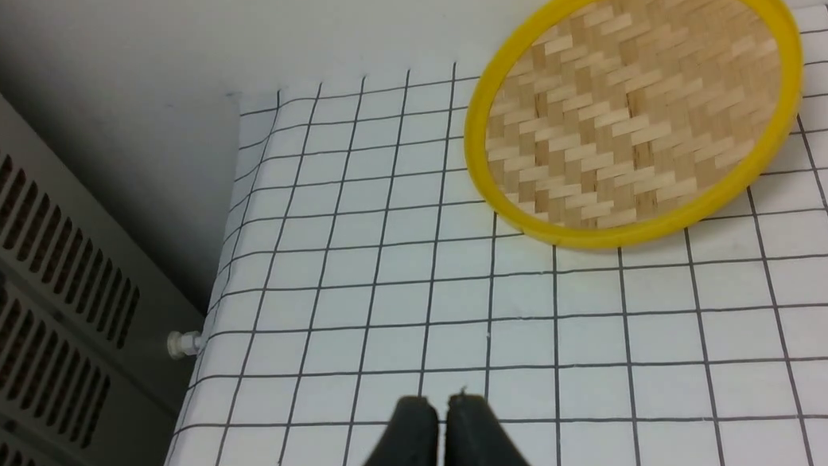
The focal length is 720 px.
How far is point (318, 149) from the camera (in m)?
0.701
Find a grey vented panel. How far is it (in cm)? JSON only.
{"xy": [8, 292], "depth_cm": 60.8}
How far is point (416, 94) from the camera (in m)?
0.713
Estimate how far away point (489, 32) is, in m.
0.694
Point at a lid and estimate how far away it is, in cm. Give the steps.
Position in the image: (633, 108)
Opposite edges: (467, 111), (796, 111)
Apparent size = 796 - 467 = 329 px
True size ≈ 26.3 cm
Depth = focal length · true size / apparent size = 720 · 26.3 / 329 = 57.6 cm
